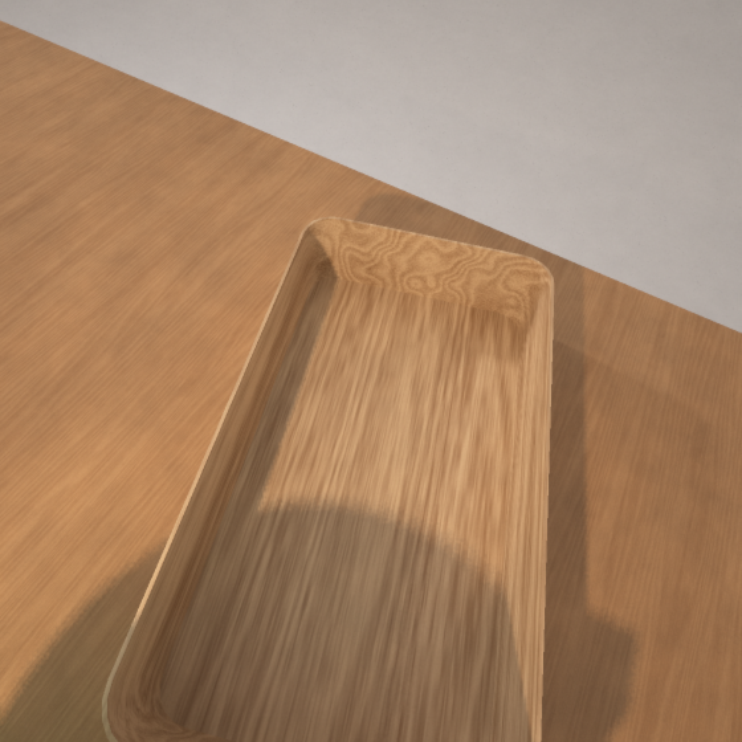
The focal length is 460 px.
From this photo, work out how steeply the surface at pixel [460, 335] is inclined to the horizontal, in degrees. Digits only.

0

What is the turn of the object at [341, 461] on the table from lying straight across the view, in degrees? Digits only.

77

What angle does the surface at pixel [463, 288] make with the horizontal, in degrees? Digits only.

90

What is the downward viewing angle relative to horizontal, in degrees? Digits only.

60

